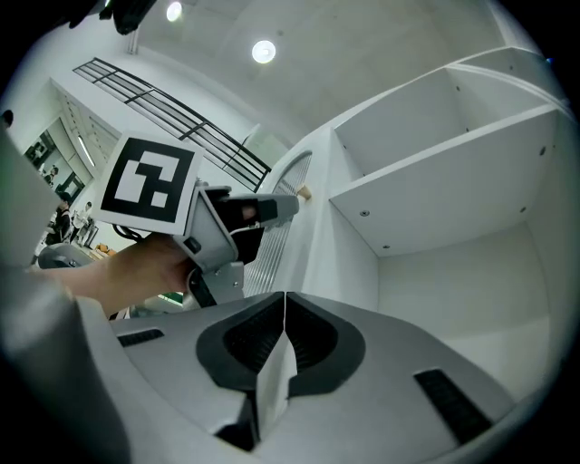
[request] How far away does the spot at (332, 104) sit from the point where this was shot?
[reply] 261.1 centimeters
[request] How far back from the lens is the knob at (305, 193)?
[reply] 21.6 centimeters
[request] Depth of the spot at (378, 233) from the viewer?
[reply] 23.2 centimeters
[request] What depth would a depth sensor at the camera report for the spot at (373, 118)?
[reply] 29.0 centimeters
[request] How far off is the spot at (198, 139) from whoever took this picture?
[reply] 180.5 centimeters
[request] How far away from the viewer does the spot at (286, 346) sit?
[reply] 11.1 centimeters
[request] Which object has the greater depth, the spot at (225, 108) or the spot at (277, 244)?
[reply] The spot at (225, 108)
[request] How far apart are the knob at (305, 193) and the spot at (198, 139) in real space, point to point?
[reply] 260.9 centimeters
